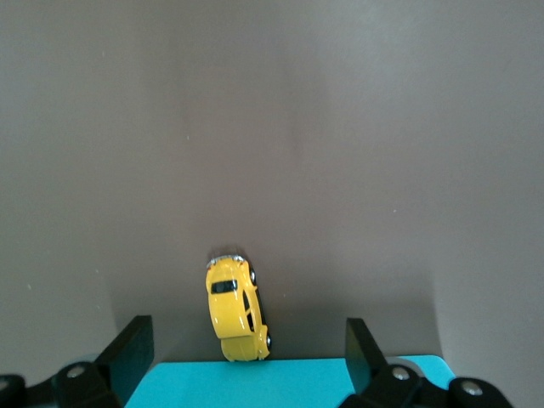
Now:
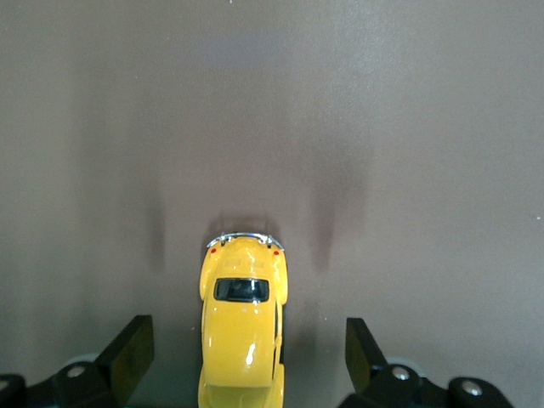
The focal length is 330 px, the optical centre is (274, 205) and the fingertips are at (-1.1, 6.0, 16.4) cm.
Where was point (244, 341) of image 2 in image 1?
[229, 313]
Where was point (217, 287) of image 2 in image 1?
[212, 287]
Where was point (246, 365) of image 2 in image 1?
[233, 325]
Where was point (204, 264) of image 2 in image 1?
[206, 276]
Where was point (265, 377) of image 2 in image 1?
[245, 330]
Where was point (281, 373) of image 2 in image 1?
[264, 327]
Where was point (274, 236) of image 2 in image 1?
[241, 254]
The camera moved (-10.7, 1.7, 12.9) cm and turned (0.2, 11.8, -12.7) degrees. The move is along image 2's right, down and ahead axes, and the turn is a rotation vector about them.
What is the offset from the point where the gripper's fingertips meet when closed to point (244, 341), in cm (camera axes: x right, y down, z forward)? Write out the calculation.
In image 1: (229, 313)
Lens distortion: small
Corrected for the turn = (229, 313) rotated by (-0.2, -11.8, 12.7) degrees = (132, 300)
Disparity in x = 132 - 244 = -112 px
Pixels from centre = 132 - 274 = -142 px
Depth = (focal length * move right - pixels from centre * move ahead) / disparity = (330 * (-10.7) - (-142) * 12.9) / (-112) = (-3531 - (-1831.8)) / (-112) = -1699.2 / (-112) = 15.2 cm
Right of the camera = (x - centre x) * depth / focal length = (244 - 274) * 15.2 / 330 = -1.4 cm
Down from the camera = (y - centre y) * depth / focal length = (341 - 205) * 15.2 / 330 = 6.3 cm
From the fingertips = (right, down, depth) - fingertips = (-1.4, 6.3, 15.2) - (-1.1, 6.0, 16.4) = (-0.3, 0.3, -1.2) cm
Between the fingers? yes
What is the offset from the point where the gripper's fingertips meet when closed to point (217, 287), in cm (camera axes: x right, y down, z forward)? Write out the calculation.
In image 1: (212, 287)
Lens distortion: small
Corrected for the turn = (212, 287) rotated by (-0.2, -11.8, 12.7) degrees = (120, 269)
Disparity in x = 120 - 217 = -97 px
Pixels from centre = 120 - 274 = -154 px
Depth = (focal length * move right - pixels from centre * move ahead) / disparity = (330 * (-10.7) - (-154) * 12.9) / (-97) = (-3531 - (-1986.6)) / (-97) = -1544.4 / (-97) = 15.9 cm
Right of the camera = (x - centre x) * depth / focal length = (217 - 274) * 15.9 / 330 = -2.7 cm
Down from the camera = (y - centre y) * depth / focal length = (287 - 205) * 15.9 / 330 = 4.0 cm
From the fingertips = (right, down, depth) - fingertips = (-2.7, 4.0, 15.9) - (-1.1, 6.0, 16.4) = (-1.6, -2.0, -0.5) cm
Between the fingers? no
